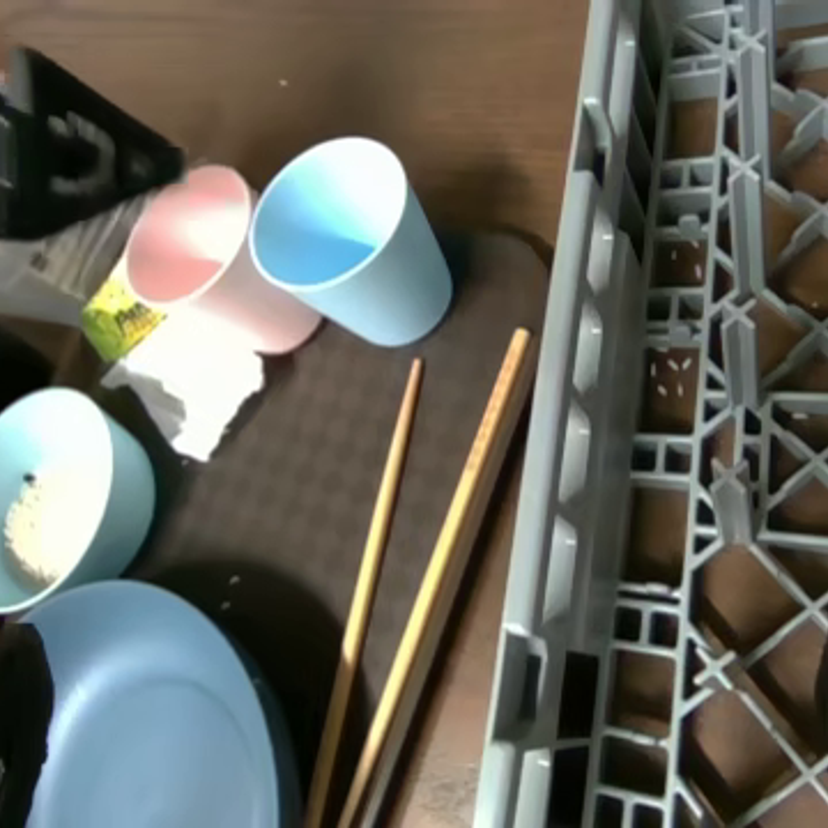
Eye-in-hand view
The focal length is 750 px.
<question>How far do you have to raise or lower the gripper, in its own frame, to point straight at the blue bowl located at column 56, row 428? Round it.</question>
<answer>Down by 5 inches</answer>
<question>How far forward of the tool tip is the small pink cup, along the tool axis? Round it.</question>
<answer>About 12 inches</answer>
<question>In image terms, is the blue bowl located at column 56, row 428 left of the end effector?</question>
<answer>Yes</answer>
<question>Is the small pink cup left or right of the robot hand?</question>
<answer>Left</answer>
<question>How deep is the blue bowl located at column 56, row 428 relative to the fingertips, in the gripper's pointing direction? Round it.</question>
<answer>About 12 inches</answer>
